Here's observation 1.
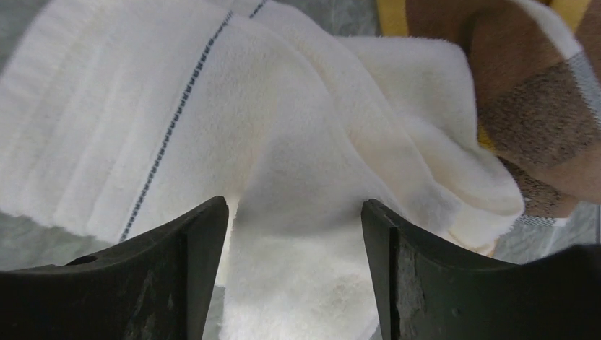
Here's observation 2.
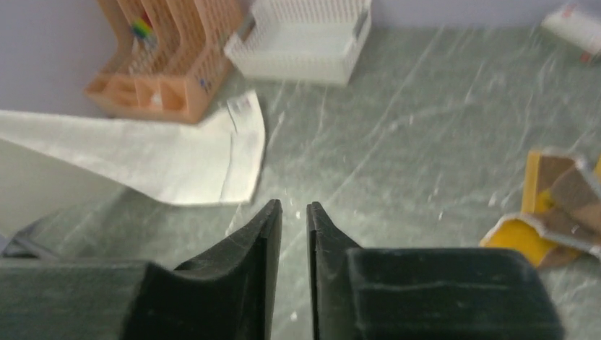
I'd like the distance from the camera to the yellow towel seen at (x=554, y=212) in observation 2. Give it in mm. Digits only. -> 388
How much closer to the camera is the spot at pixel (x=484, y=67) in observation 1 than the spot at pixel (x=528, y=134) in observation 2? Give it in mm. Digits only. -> 330
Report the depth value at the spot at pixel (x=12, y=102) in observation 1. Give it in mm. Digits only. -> 150
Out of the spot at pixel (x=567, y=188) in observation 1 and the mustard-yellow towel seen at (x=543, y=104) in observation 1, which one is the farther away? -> spot at pixel (x=567, y=188) in observation 1
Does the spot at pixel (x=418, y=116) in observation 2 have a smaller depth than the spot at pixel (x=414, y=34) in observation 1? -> No.
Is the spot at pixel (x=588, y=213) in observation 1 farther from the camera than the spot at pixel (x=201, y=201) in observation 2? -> No.
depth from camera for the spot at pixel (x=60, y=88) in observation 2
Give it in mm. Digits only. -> 763
